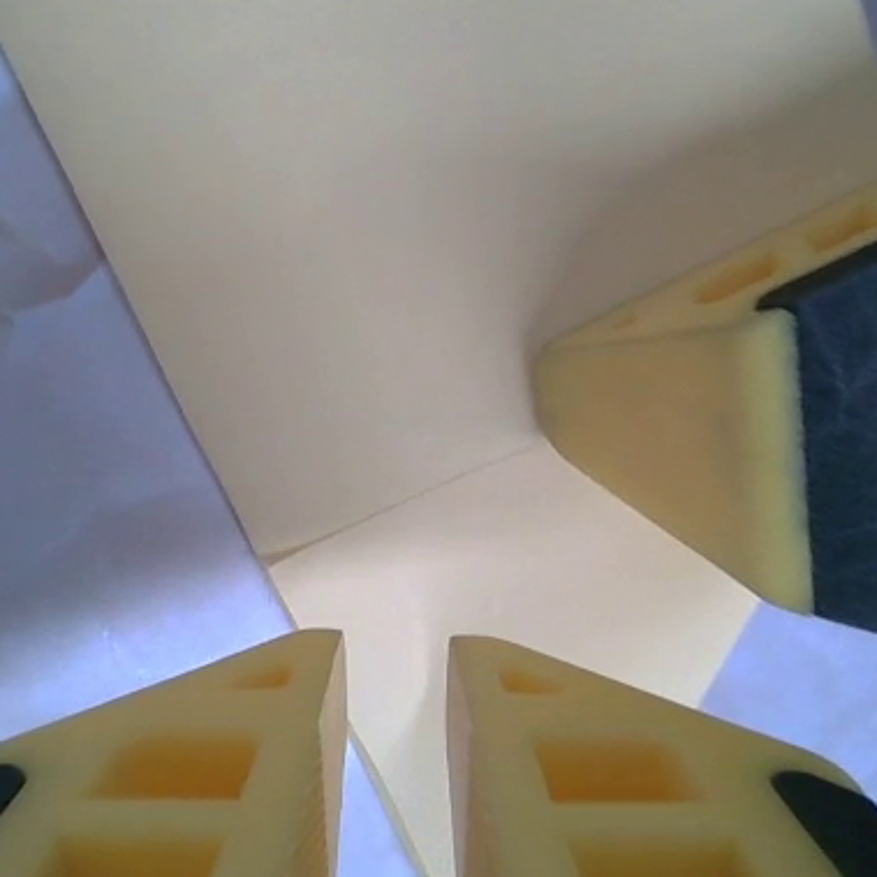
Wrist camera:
Q1. From the tips of the fingers, how far forward along the approach axis is the paper near (403, 72)?
A1. Roughly 5.6 cm.

Q2. Operator question: how far should I jog the arm left/right and up/down to center on the paper near (403, 72)?
A2. 0.0 cm to the right / 5.1 cm up.

